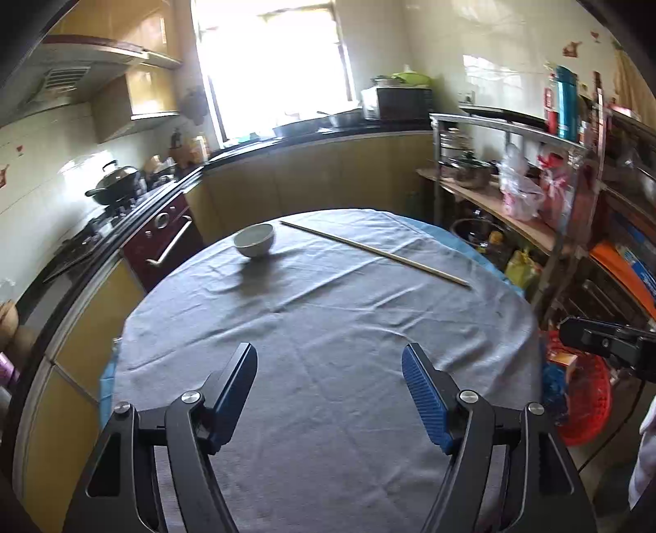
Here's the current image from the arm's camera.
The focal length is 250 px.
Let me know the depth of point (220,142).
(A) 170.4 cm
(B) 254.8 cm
(A)

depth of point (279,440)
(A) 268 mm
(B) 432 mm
(A)

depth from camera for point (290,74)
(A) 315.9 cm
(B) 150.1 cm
(B)

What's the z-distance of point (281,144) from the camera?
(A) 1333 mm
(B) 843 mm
(A)

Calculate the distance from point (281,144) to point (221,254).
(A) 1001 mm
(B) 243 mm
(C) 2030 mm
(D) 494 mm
(A)

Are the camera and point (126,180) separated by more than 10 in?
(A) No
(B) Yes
(B)

